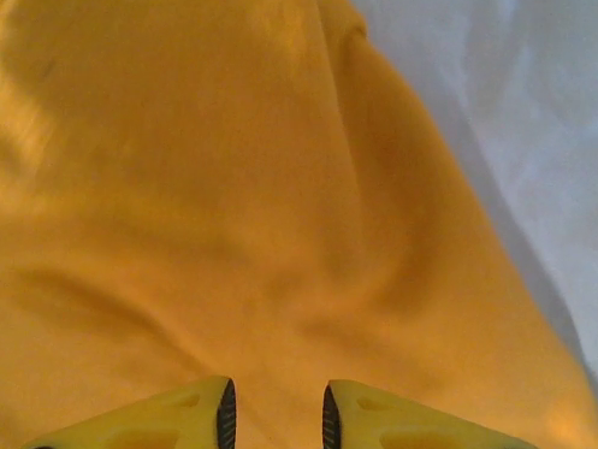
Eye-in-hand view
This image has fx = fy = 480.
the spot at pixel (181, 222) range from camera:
0.117 m
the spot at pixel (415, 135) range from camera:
0.121 m
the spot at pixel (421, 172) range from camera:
0.126 m
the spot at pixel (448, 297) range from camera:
0.139 m
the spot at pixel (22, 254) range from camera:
0.109 m
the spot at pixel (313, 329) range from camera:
0.134 m
